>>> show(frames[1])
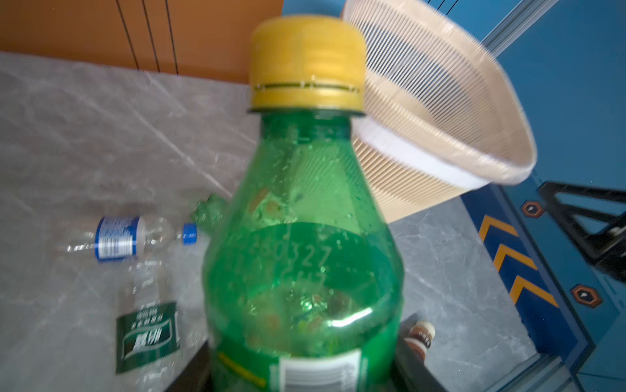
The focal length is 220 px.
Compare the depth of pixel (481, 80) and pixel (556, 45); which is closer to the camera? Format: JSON {"result": "pixel (481, 80)"}
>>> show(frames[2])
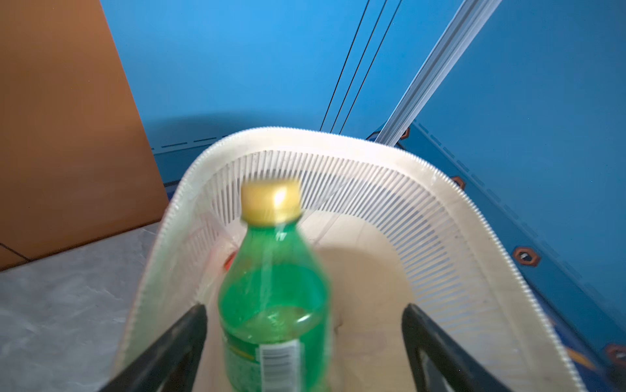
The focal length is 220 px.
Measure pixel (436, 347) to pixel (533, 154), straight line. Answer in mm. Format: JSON {"result_mm": 548}
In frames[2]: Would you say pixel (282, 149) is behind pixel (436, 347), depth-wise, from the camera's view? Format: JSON {"result": true}
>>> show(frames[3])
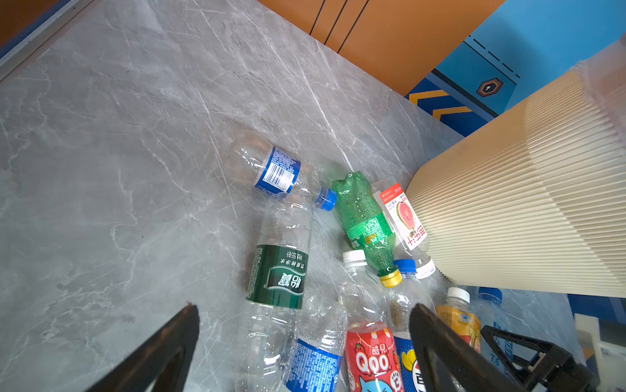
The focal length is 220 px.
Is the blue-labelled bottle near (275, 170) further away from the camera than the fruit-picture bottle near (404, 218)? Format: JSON {"result": false}
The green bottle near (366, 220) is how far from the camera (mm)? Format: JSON {"result_mm": 304}
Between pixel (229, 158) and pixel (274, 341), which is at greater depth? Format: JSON {"result": "pixel (229, 158)"}
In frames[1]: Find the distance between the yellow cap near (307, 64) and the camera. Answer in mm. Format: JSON {"result_mm": 58}
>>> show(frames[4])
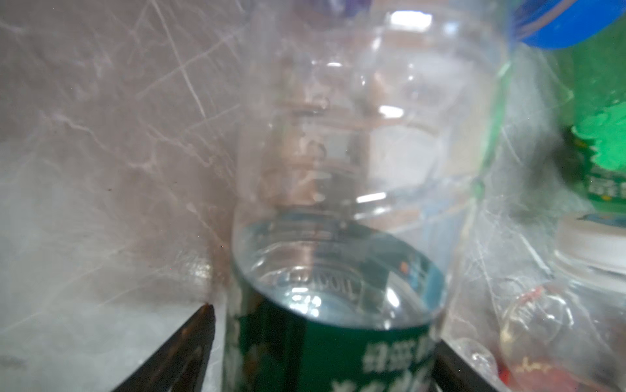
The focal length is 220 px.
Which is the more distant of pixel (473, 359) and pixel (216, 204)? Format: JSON {"result": "pixel (473, 359)"}
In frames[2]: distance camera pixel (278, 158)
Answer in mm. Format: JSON {"result_mm": 206}
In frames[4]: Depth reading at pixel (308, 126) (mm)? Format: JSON {"result_mm": 95}
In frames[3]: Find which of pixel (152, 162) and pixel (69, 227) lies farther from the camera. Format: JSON {"result": "pixel (152, 162)"}
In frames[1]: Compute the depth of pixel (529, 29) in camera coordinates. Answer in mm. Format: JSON {"result_mm": 554}
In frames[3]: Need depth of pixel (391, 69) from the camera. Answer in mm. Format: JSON {"result_mm": 517}
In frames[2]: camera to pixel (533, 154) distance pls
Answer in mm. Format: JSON {"result_mm": 430}
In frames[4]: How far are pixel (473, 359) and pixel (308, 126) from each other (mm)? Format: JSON {"result_mm": 157}
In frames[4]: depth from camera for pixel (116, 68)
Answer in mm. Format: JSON {"result_mm": 85}
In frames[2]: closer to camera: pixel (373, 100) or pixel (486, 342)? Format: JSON {"result": "pixel (486, 342)"}
